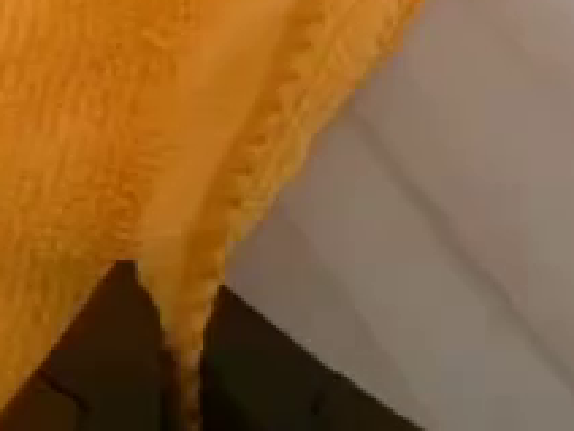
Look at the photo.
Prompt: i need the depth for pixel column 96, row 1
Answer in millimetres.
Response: about 109 millimetres

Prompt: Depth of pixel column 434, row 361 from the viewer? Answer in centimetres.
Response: about 11 centimetres

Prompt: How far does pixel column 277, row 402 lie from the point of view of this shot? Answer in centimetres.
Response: about 7 centimetres

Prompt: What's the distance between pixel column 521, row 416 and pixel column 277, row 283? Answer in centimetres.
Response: about 3 centimetres

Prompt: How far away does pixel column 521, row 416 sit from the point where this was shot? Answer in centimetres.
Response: about 11 centimetres

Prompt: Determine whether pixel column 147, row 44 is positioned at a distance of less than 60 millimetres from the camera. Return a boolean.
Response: false

